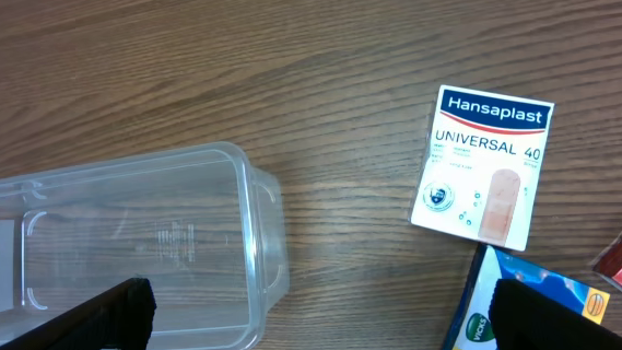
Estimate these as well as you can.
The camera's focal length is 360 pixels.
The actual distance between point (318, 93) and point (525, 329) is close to 27.4 cm.
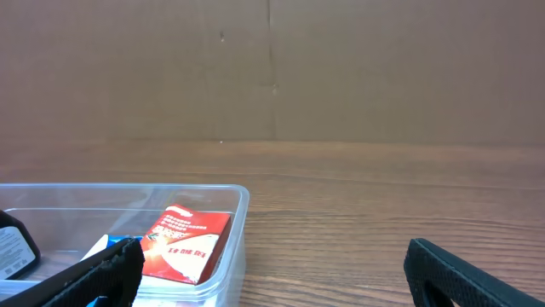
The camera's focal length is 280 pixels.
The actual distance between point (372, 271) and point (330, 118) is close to 36.5 cm.
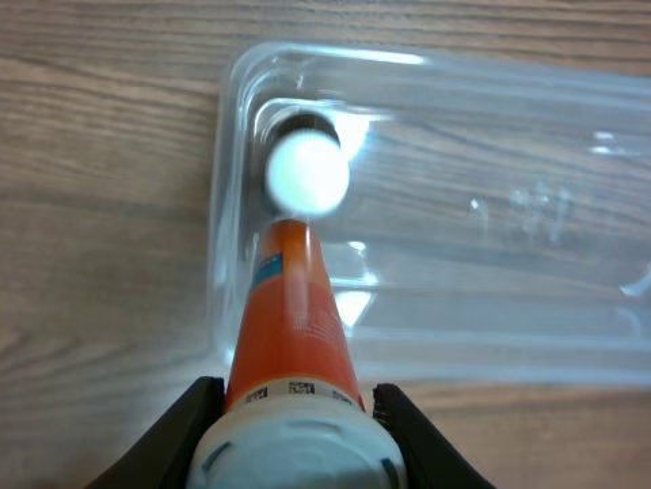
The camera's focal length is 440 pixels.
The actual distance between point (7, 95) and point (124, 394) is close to 19.1 cm.
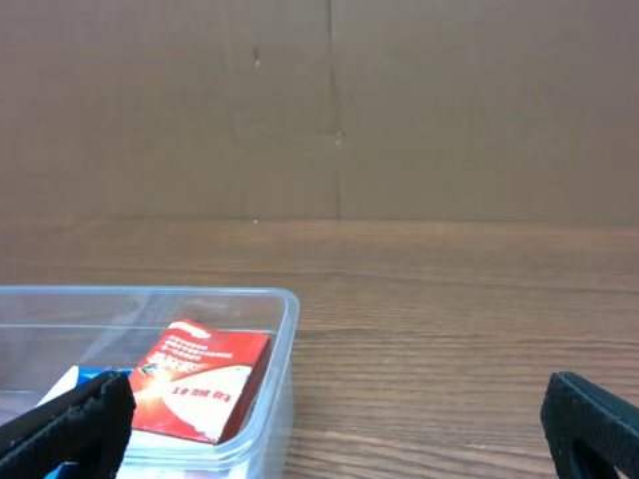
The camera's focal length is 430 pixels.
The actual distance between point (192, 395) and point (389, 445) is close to 14.0 cm.
